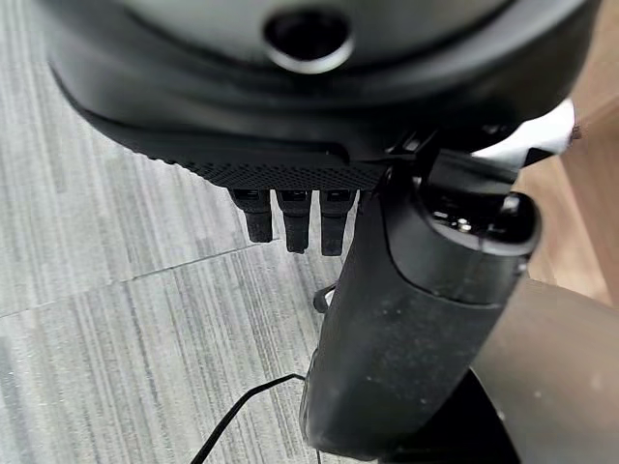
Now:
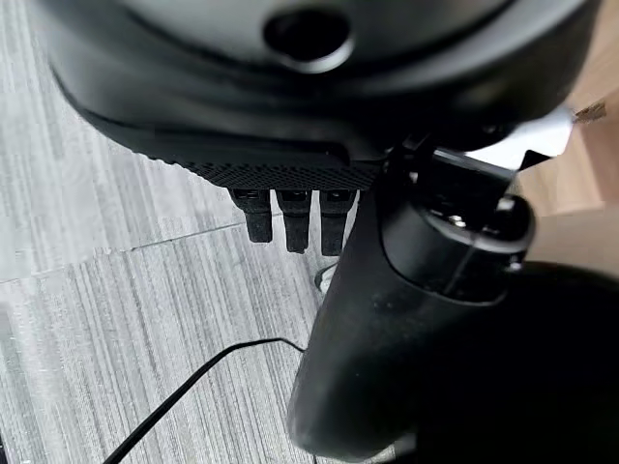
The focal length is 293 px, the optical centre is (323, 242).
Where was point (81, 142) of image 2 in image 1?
[83, 176]
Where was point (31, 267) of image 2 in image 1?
[31, 300]
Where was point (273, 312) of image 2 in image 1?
[273, 335]
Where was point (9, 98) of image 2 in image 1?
[11, 135]
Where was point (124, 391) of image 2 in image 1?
[125, 423]
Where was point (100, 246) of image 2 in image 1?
[101, 277]
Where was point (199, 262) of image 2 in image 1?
[200, 288]
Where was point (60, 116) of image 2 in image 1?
[62, 150]
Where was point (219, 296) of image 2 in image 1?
[219, 321]
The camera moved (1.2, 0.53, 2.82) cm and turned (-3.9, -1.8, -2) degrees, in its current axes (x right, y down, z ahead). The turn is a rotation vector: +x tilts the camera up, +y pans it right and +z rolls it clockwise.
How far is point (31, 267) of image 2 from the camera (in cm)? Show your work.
In image 1: (31, 300)
Lens distortion: small
With the camera's turn undone = (31, 300) rotated by (3.9, 1.8, 2) degrees = (50, 268)
Shift in x = 50 - 31 = 19 px
Pixels from centre = 50 - 323 = -273 px
Depth = (focal length × move right - pixels from centre × move ahead) / shift = (293 × 1.2 - (-273) × 2.82) / 19 = (351.6 - (-769.86)) / 19 = 1121.46 / 19 = 59.0 cm
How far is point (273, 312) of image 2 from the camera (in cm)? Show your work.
In image 1: (273, 335)
Lens distortion: small
With the camera's turn undone = (273, 335) rotated by (3.9, 1.8, 2) degrees = (280, 311)
Shift in x = 280 - 273 = 7 px, too small to triangulate
Depth ≈ 60.0 cm
